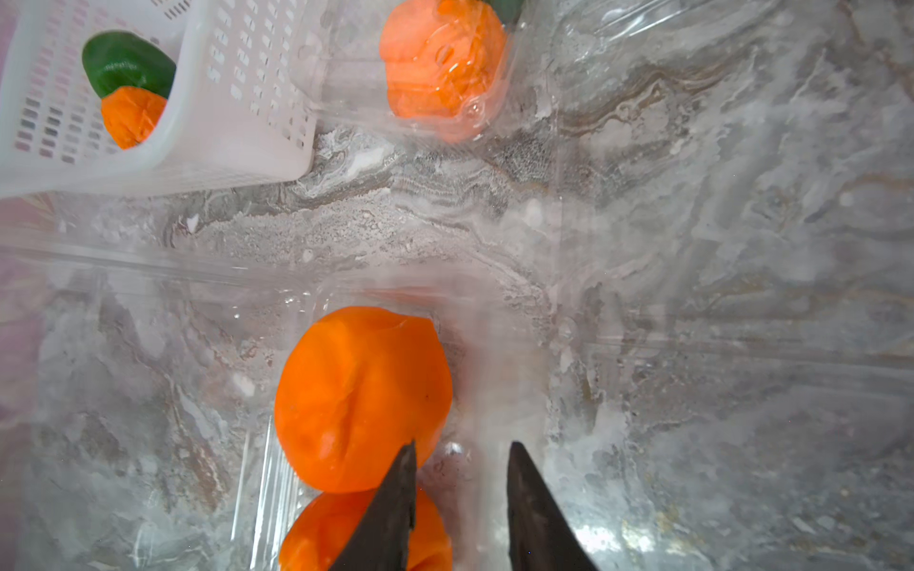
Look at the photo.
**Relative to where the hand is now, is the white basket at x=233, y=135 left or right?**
Left.

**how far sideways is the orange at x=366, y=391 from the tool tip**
Left: 0.035 metres.

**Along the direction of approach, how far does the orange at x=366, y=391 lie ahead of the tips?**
0.029 metres.

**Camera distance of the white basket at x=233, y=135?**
0.187 metres.

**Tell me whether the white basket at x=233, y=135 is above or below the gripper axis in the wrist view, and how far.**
Up: 0.075 metres.

